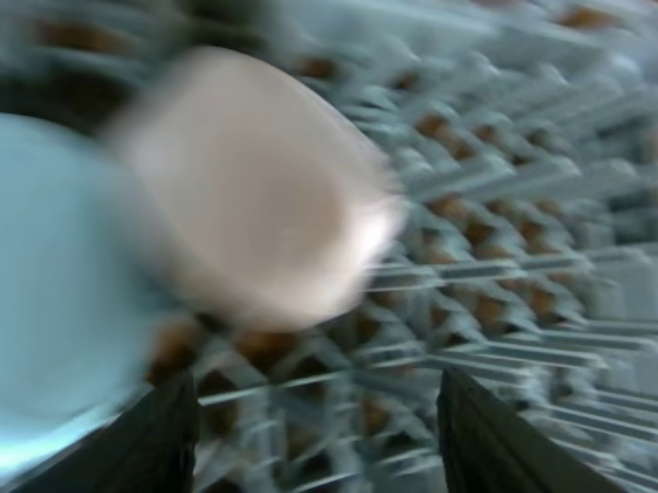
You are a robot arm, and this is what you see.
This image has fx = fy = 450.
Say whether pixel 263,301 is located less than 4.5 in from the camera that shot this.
No.

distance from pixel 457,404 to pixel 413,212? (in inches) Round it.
I'd say 9 in.

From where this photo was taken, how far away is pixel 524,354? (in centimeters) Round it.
I'd say 33 cm.

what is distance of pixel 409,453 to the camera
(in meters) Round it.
Depth: 0.28 m.

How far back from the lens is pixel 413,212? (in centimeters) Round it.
31 cm.

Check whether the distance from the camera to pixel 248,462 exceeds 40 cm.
No.

